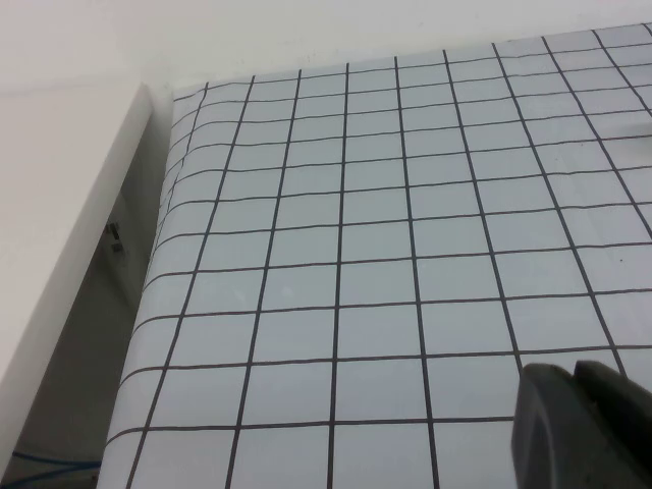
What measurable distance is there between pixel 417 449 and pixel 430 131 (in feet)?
1.02

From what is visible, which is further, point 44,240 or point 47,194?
point 47,194

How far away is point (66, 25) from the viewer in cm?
65.7

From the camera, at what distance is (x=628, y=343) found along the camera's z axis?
34.0 centimetres

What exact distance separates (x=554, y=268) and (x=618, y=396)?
311 mm

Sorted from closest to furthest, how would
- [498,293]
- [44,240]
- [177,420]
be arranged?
[177,420] → [498,293] → [44,240]

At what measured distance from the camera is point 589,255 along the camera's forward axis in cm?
39.6

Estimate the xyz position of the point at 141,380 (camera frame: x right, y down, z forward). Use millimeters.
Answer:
(-111, 77, 369)

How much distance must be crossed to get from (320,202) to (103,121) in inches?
11.23

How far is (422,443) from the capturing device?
31.0 centimetres

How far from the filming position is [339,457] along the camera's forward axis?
311 mm

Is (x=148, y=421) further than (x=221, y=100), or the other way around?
(x=221, y=100)

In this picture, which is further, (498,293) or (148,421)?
(498,293)

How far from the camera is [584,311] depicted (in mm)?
362

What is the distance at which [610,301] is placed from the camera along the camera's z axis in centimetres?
36.5

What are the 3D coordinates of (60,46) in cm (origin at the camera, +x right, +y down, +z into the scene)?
(-28.8, -21.9, 67.1)

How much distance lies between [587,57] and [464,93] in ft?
0.43

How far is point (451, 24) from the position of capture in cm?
65.1

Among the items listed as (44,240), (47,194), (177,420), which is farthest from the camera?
(47,194)

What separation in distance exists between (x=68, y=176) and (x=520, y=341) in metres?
0.41

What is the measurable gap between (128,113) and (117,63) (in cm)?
7.3

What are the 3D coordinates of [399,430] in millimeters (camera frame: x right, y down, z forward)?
(36, 92, 318)

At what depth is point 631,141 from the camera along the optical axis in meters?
0.48
